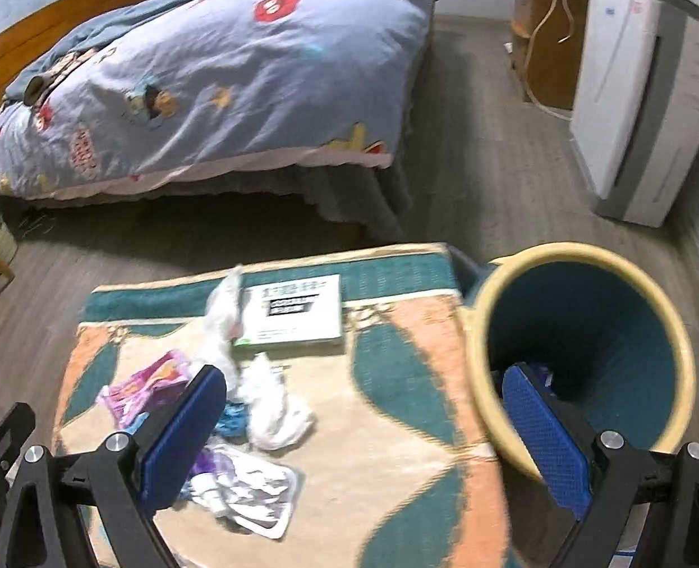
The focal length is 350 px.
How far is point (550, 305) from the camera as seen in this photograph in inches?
14.59

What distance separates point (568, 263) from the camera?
32.6cm

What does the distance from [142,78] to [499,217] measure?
2.688ft

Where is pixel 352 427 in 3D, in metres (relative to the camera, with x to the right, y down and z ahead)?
(0.001, 0.125, 0.283)

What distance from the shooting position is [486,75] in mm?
1277

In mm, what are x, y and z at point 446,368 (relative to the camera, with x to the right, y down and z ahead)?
(87, 77, 298)

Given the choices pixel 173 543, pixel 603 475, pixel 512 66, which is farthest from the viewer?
pixel 512 66

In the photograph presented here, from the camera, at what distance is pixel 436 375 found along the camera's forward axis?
0.972 ft

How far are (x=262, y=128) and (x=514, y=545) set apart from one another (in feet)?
2.31

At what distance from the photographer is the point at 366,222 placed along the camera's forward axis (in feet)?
2.04

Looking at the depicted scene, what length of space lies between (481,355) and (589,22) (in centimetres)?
96.5

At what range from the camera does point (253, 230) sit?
2.614 feet

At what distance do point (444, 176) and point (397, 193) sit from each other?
11.84 inches

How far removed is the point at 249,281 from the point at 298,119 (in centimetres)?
21.6

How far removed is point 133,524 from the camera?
0.141ft

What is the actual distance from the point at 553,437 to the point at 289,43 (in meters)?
0.48

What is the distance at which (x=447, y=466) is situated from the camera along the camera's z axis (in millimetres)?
246

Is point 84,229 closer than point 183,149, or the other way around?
point 183,149

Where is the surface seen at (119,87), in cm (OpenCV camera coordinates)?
(-48.6, -40.2, 51.2)

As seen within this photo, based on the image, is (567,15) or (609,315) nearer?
(609,315)

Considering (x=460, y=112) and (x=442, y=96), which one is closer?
(x=460, y=112)

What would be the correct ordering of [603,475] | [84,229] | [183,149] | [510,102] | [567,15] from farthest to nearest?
[510,102] → [84,229] → [567,15] → [183,149] → [603,475]

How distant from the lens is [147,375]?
1.064 feet
